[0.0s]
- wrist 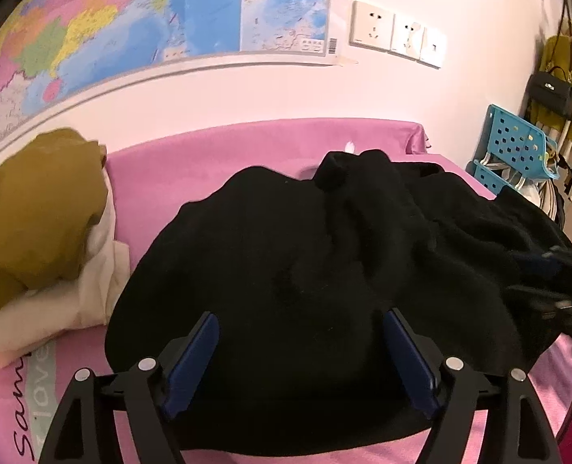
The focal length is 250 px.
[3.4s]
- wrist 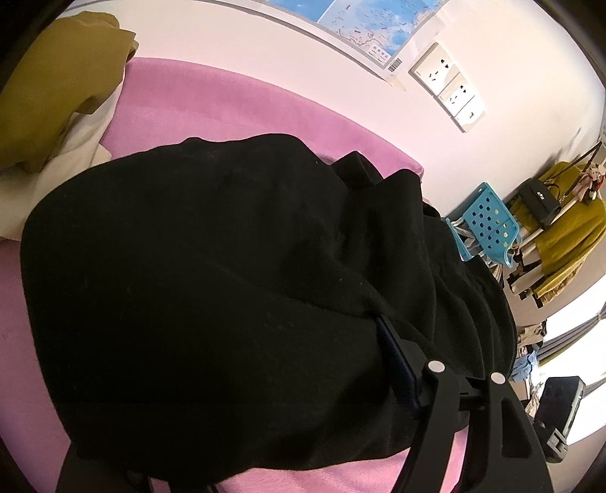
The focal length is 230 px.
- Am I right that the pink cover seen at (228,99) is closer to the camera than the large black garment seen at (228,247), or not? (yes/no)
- No
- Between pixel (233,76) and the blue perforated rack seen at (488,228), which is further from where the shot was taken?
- The blue perforated rack seen at (488,228)
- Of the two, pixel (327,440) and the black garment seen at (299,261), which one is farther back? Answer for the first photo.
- The black garment seen at (299,261)
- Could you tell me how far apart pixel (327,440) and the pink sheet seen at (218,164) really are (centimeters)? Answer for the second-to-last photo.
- 35.1 centimetres
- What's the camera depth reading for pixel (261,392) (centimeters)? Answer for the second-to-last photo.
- 8.8 centimetres
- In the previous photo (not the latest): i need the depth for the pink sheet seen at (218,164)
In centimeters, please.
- 34.9 centimetres
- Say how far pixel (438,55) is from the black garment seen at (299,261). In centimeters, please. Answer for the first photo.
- 54.2 centimetres
